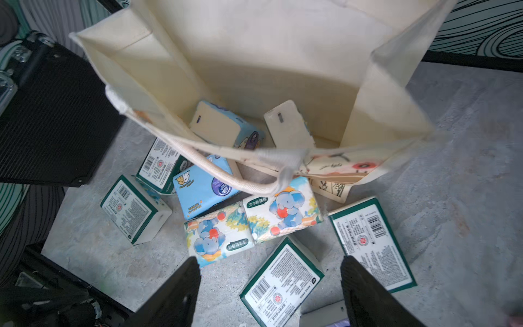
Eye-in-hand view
the blue-printed pack at (224, 124) range from camera (millimetres) = 324
the white-ended pack at (288, 127) along-axis offset from the gripper tips (millimetres) = 201
the white-ended pack at (288, 127) offset above or below gripper aim (wrist camera) (millimetres; use signs: + is down) = -9
the blue-printed pack at (224, 124) left/right of gripper = left
the white-ended pack at (288, 127) left-right relation to gripper = right
